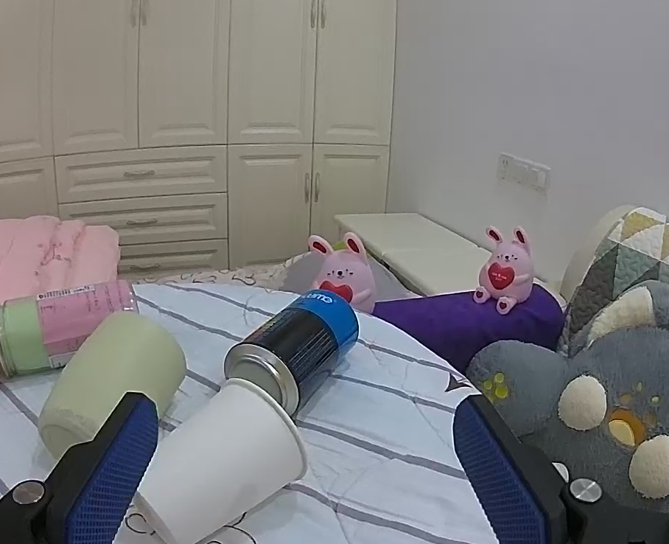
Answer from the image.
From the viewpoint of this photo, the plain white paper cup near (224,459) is 0.21 metres away.
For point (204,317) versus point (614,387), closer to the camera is point (204,317).
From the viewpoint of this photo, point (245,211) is 2.07 metres away.
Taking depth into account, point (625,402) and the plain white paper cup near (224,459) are 0.64 metres apart.
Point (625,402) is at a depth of 0.58 metres.
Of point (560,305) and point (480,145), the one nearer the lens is point (560,305).
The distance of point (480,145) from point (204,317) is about 1.35 metres.
